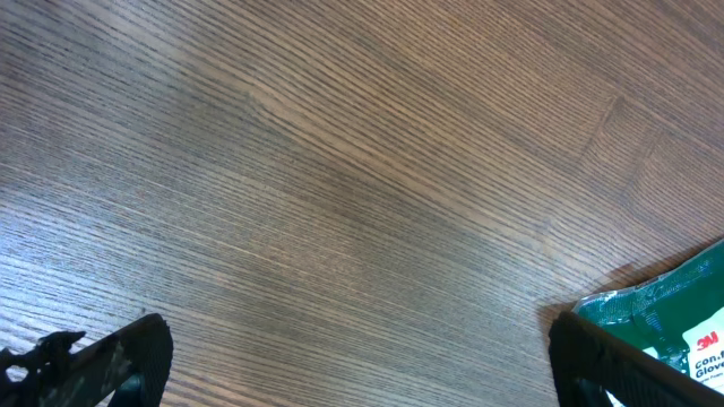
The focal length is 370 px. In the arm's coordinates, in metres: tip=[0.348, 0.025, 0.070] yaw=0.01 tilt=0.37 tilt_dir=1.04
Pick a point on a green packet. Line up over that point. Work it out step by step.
Green packet: at (662, 314)
Where the gripper would land: (327, 249)
Offset right in the image ≈ 0.199 m
Offset up in the image ≈ -0.047 m
Image right, in the arm's axes = (cos(yaw), sin(yaw)) = (cos(0.01), sin(0.01)) = (1.000, 0.010)
Image up, in the arm's axes = (-sin(yaw), cos(yaw)) = (-0.010, 1.000)
Move = offset right × image right + offset up × image up = 0.199 × (1.000, 0.010) + (-0.047) × (-0.010, 1.000) = (0.199, -0.045) m
Target = tip + move = (0.348, 0.025) + (0.199, -0.045) = (0.547, -0.020) m
Distance to move = √(0.199² + (-0.045)²) = 0.204 m
Lined up before moving (within 0.02 m)? 0.204 ≥ 0.02, so no
